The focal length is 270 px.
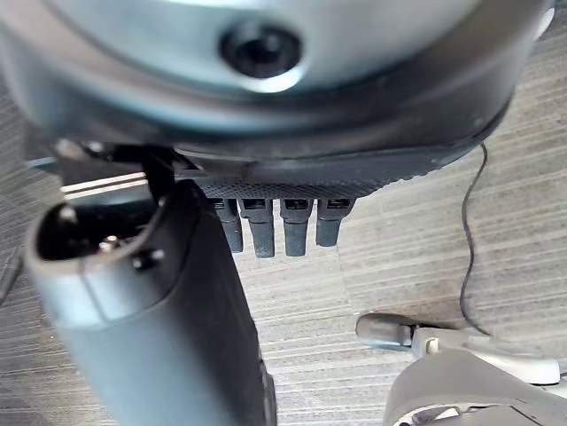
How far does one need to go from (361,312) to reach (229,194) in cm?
57.7

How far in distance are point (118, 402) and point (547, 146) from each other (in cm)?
72.0

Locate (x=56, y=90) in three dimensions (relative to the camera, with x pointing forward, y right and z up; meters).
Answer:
(0.043, -0.036, 0.021)

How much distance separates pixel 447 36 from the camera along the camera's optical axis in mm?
45

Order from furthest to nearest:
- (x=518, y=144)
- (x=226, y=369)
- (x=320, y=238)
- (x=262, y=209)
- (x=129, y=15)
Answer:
(x=518, y=144), (x=320, y=238), (x=262, y=209), (x=226, y=369), (x=129, y=15)

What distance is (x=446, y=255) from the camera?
54.6 centimetres

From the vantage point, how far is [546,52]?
512 mm

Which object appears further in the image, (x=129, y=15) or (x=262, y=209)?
(x=262, y=209)

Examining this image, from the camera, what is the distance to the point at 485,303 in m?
0.522

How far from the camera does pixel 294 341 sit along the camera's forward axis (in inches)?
25.03

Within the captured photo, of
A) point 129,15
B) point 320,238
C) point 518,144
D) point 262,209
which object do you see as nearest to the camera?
point 129,15

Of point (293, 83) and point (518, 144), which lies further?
point (518, 144)

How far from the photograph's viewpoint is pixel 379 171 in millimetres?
67

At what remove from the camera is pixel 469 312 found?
1.739ft

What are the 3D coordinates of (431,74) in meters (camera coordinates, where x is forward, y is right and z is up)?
(0.050, 0.028, 0.028)

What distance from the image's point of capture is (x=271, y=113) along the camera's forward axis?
0.167ft

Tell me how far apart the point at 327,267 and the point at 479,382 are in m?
0.387

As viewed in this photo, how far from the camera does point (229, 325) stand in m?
0.061

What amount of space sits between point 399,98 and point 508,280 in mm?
630

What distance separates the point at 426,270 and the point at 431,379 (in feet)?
1.128

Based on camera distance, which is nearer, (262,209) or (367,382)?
(262,209)

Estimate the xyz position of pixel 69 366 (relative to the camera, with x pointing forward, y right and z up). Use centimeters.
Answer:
(88.5, -70.8, -47.9)

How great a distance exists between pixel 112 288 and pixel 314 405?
27.77 inches
